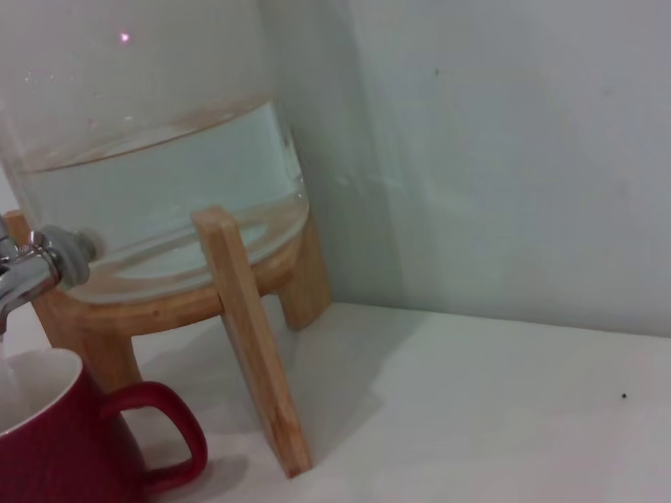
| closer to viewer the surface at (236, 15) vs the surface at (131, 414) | The surface at (236, 15). |
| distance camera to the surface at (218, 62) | 30.7 centimetres. |
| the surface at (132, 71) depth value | 28.9 centimetres. |
